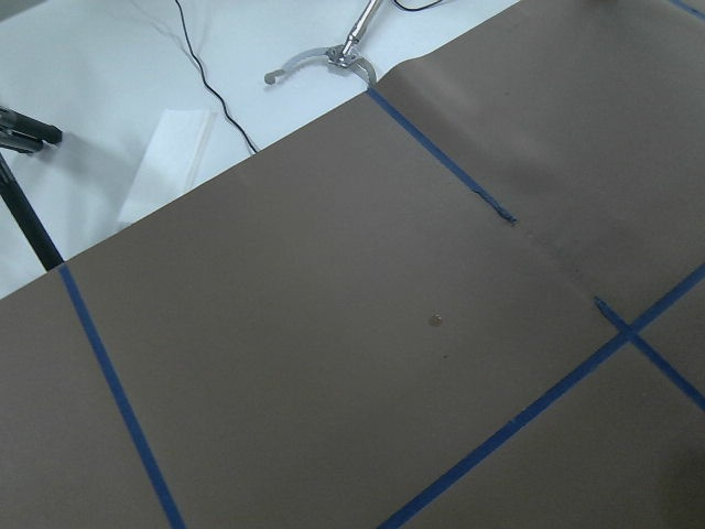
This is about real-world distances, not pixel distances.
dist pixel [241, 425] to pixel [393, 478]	14.0 cm
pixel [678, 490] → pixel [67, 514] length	49.9 cm
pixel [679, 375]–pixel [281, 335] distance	35.3 cm
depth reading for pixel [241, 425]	45.5 cm
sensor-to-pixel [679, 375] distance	43.8 cm
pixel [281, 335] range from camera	49.0 cm
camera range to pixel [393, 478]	42.3 cm
